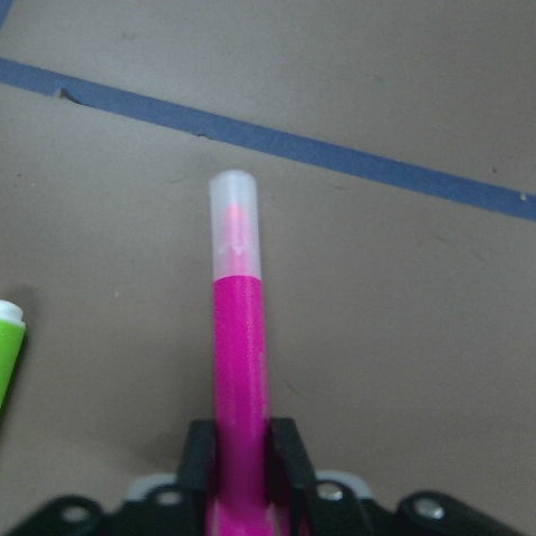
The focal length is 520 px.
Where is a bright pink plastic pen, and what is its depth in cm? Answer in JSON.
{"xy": [239, 513], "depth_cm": 13.8}
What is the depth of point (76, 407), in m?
0.158
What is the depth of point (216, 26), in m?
0.199
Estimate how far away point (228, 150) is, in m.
0.184
